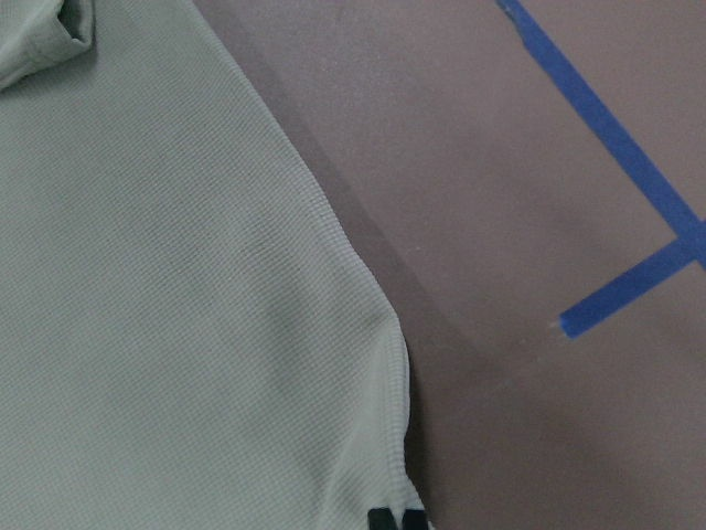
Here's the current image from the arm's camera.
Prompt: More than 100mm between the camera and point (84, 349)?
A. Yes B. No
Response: A

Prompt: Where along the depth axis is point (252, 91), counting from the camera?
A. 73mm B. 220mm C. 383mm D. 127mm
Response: B

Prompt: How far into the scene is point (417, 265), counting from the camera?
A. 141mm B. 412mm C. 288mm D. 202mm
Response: D

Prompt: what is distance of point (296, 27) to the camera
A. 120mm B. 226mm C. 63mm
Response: B

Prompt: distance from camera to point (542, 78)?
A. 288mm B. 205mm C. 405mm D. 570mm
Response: B

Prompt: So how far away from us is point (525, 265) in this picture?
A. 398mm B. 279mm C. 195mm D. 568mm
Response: C

